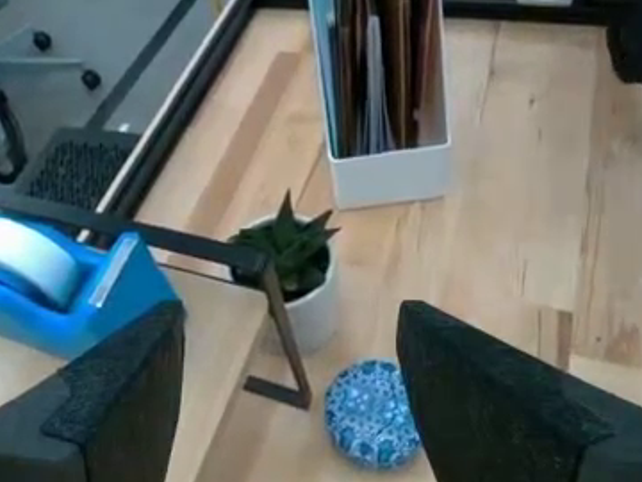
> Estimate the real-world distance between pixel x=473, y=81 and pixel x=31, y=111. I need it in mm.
1825 mm
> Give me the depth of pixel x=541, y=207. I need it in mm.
477 mm
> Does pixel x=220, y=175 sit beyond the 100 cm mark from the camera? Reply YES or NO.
NO
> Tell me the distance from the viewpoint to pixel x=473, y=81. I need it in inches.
22.3 in
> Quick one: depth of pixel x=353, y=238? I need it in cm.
47.6 cm
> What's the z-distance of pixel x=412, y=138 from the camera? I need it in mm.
473 mm
